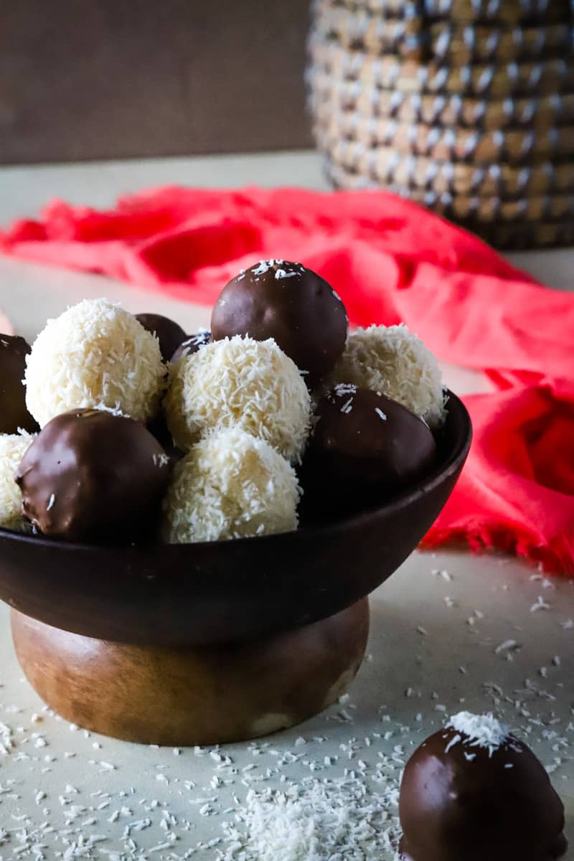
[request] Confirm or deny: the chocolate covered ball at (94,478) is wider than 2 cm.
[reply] yep
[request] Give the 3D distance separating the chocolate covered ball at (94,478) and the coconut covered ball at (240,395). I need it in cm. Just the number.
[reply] 4.1
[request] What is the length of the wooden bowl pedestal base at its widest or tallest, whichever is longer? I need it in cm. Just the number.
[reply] 7.8
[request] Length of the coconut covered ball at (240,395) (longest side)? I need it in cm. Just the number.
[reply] 3.3
